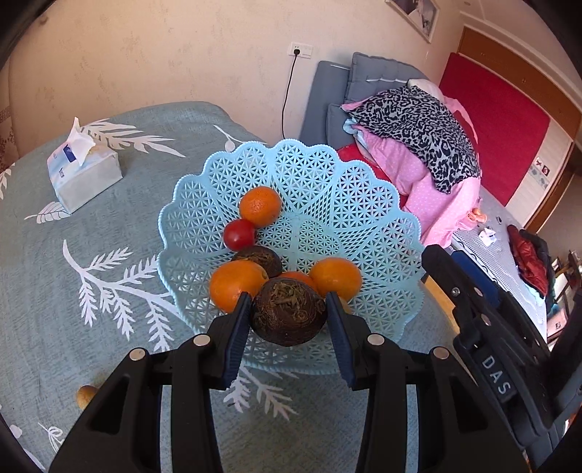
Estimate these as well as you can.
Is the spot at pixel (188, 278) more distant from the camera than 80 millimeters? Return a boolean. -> true
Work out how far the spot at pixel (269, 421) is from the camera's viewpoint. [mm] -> about 116 millimeters
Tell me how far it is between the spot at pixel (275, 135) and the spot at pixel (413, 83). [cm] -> about 124.0 centimeters
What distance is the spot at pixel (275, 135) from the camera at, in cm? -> about 136.0 centimeters
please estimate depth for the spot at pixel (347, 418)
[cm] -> about 12.3 centimeters
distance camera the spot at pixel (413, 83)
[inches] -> about 49.7 inches
